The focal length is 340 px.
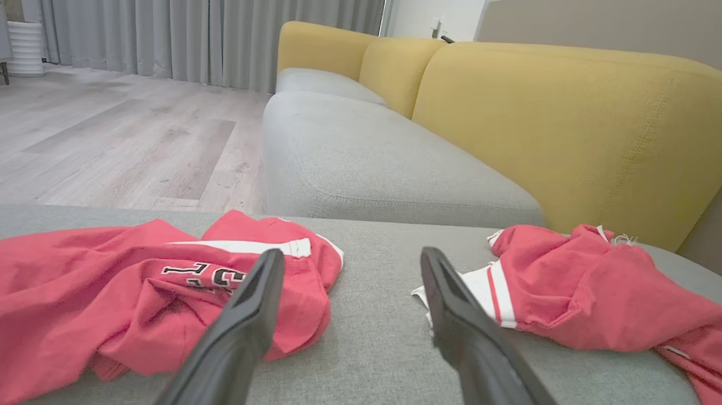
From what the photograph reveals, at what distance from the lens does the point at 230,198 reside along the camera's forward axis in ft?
4.012

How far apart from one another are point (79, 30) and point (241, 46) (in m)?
1.358

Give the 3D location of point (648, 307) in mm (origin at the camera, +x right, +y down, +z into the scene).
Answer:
(231, 84, 269)

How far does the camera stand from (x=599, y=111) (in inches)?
28.76

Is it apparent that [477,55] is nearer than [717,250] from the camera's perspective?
No

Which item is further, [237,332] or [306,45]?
[306,45]

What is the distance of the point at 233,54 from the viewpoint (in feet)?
10.695

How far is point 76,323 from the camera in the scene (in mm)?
157

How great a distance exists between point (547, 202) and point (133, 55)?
3618 mm

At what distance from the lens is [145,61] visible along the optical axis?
3.114 meters

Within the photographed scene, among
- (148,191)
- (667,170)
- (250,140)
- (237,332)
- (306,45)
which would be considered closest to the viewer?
(237,332)

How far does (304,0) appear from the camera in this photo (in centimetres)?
322.2

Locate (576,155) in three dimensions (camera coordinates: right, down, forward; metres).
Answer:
(0.468, -0.102, 0.766)

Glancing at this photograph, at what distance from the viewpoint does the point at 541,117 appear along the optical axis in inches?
34.60

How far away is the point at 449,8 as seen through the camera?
2.095m

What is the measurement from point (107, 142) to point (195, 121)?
623 mm

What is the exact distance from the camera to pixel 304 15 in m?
3.261

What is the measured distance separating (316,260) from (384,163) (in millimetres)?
473

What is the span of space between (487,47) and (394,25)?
2036 mm

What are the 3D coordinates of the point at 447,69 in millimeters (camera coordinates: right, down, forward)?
(336, -522, 1399)

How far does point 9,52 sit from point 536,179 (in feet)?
9.898

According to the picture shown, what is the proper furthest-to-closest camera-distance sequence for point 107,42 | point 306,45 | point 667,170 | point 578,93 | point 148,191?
point 107,42 → point 306,45 → point 148,191 → point 578,93 → point 667,170

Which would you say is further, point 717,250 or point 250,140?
point 250,140
